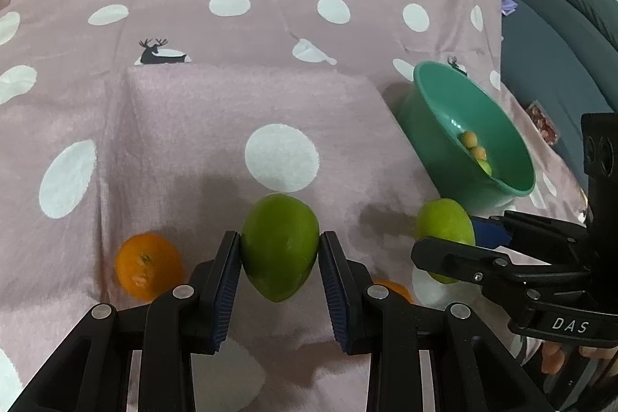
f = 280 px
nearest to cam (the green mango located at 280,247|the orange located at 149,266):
green mango
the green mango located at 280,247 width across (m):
0.033
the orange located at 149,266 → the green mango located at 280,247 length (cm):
8.9
